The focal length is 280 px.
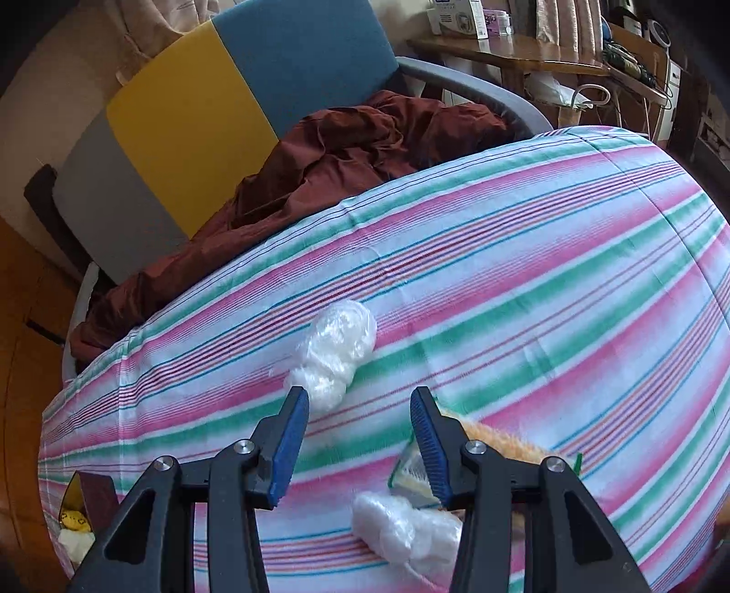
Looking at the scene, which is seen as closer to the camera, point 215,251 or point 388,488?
point 388,488

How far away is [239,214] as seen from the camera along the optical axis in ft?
1.288

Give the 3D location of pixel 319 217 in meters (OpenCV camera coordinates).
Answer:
(-0.040, -0.101, 0.265)

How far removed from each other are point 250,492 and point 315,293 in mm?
178

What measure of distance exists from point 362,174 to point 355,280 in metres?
0.213

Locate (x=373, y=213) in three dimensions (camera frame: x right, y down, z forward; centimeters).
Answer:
(1.3, -9.7, 24.6)

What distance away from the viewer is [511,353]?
0.162 meters

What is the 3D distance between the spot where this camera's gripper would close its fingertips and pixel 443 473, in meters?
0.062

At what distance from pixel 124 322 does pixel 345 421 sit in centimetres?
38.5

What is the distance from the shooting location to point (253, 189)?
0.369m

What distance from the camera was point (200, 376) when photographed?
0.223 meters

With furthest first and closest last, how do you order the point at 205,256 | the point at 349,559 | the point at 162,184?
the point at 162,184 → the point at 205,256 → the point at 349,559

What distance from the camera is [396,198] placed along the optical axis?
0.247 meters

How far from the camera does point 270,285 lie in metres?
0.243

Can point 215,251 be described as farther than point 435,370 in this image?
Yes

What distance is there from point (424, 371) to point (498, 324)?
0.197ft

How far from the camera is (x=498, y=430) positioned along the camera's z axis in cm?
14.5

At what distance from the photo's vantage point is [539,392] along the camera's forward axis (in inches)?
5.74

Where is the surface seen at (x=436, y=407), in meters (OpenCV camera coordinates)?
(0.030, 0.034, 0.102)

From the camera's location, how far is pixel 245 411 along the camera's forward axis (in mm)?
196

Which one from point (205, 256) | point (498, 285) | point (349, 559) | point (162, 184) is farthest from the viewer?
point (162, 184)

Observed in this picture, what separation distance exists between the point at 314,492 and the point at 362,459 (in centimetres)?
4.1

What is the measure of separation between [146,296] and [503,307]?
15.40 inches

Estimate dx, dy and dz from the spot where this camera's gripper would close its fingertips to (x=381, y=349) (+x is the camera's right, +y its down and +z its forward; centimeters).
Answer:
(1.4, -1.6, 6.0)

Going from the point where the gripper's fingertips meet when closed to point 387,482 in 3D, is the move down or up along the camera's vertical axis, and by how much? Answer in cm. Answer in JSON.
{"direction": "down", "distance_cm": 6.4}

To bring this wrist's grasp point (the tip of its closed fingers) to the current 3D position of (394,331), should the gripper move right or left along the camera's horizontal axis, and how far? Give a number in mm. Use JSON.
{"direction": "right", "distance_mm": 23}
